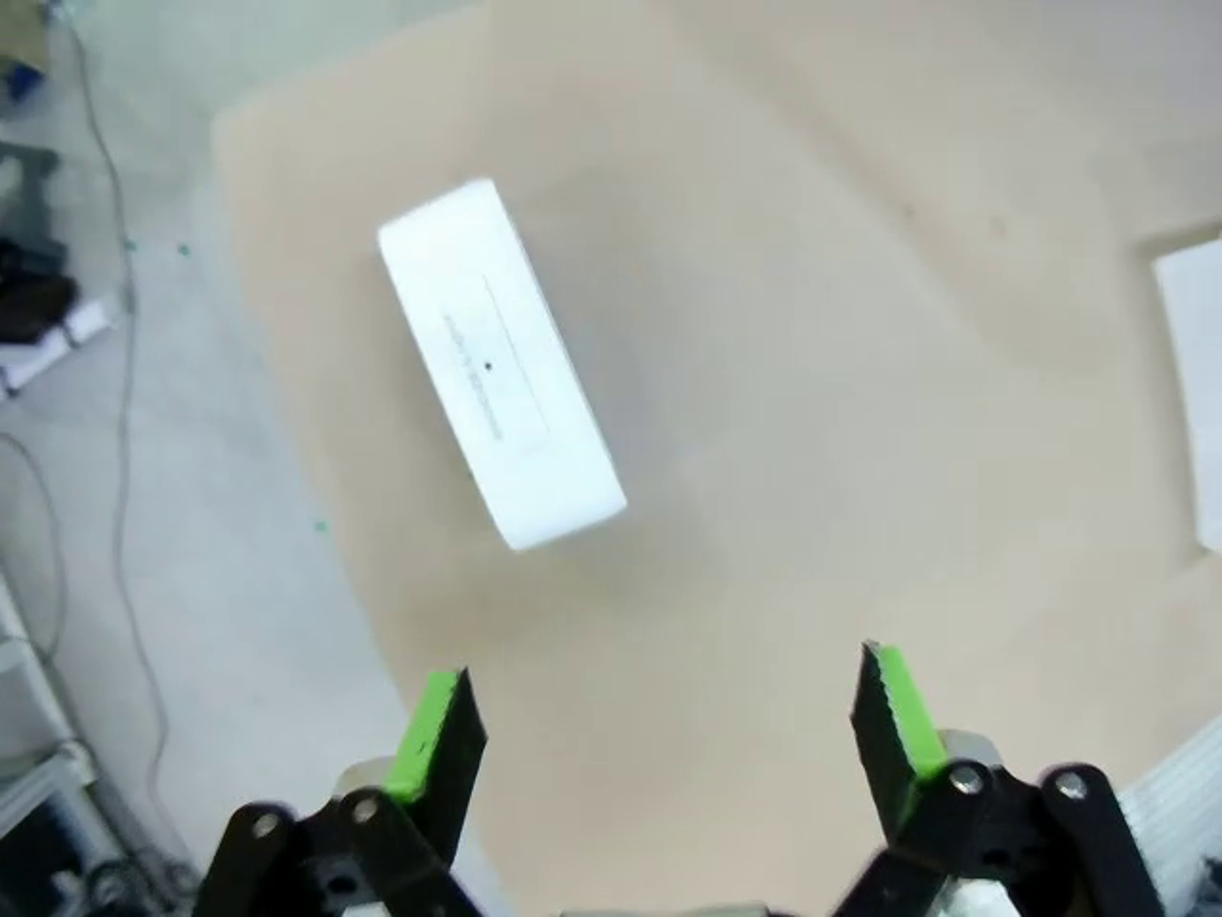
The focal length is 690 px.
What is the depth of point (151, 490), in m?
1.161
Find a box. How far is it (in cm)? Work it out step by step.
Location: (501, 365)
Endpoints: (429, 200), (569, 531)
Size in the image = √((569 - 429)² + (531 - 200)²) = 359 px
True size ≈ 13.4 cm
Depth = focal length · true size / size in the image = 690 · 13.4 / 359 = 25.8 cm
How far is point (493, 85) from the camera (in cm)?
29.6
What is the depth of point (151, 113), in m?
1.064
